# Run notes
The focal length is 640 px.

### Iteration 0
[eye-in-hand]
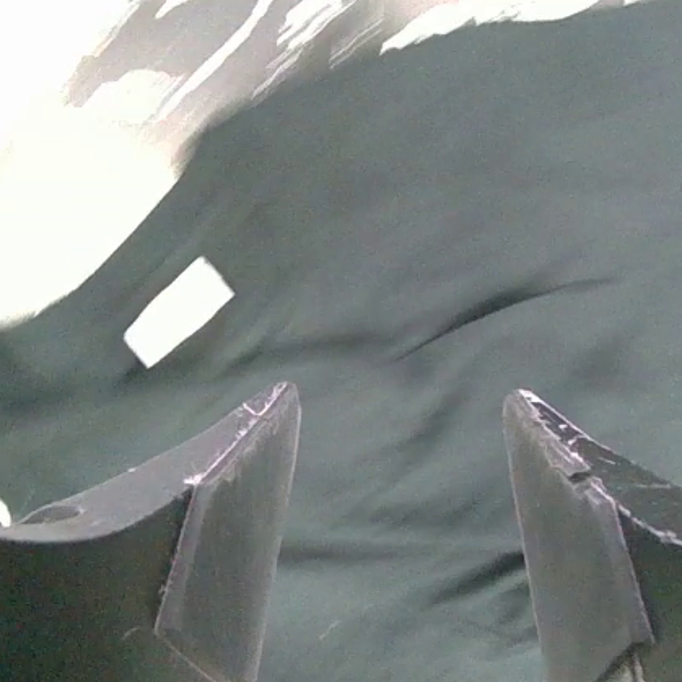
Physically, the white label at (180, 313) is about 5 cm in length.

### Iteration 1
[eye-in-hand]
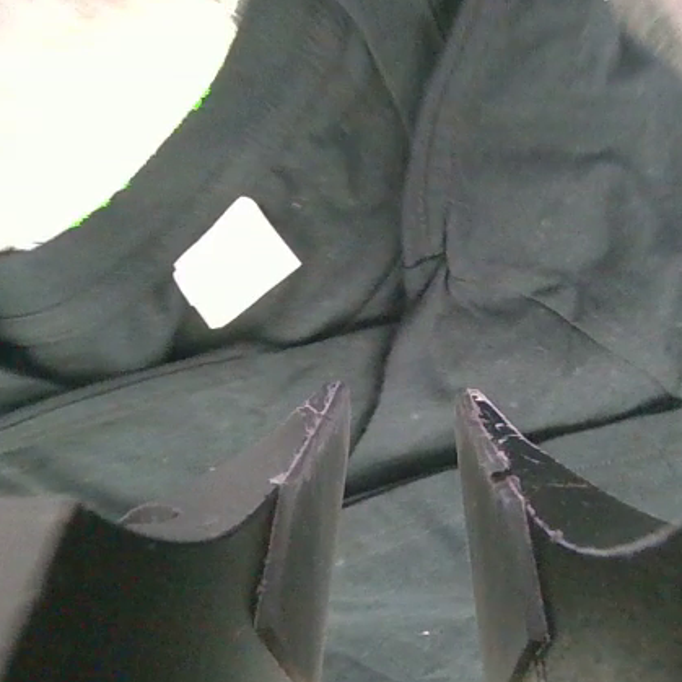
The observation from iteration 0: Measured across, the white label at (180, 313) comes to 2 cm.
